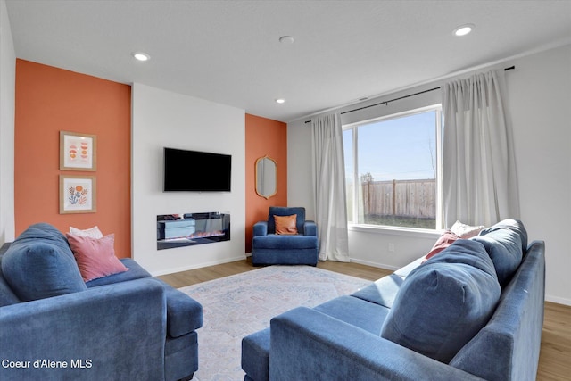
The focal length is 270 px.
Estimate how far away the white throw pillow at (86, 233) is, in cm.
258.5
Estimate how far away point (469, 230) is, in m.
2.746
